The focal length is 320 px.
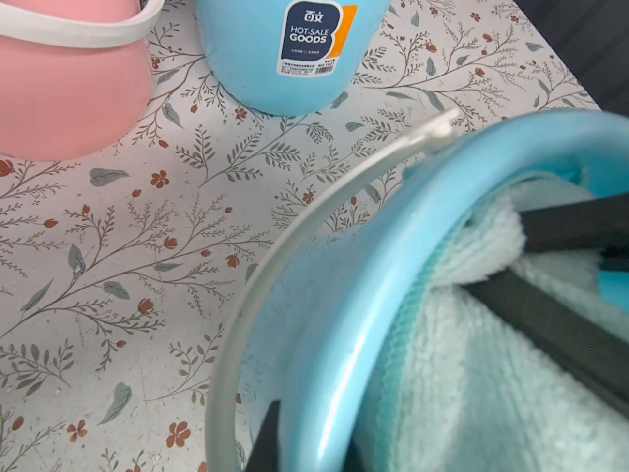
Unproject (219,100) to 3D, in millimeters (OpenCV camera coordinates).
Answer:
(-102, -134, 341)

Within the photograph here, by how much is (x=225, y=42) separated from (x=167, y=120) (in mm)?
96

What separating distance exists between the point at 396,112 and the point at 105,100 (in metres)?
0.304

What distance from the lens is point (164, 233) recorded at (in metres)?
0.280

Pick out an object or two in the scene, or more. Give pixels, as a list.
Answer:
- cloth (465,421)

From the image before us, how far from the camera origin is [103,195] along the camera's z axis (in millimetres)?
279

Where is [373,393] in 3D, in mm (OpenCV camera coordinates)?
(13, 32, 73)

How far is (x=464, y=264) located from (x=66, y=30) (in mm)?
208

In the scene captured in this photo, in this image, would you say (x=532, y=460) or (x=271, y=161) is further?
(x=271, y=161)

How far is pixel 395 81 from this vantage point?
41.2 centimetres

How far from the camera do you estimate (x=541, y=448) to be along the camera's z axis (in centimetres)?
6.3

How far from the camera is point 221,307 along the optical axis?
0.271 m

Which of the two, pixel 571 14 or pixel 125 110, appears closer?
pixel 125 110

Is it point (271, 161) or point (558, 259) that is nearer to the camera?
point (558, 259)

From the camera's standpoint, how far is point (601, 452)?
2.44 inches

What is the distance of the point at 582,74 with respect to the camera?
0.547 meters

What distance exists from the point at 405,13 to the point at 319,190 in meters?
0.306

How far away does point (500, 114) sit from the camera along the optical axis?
1.425 ft
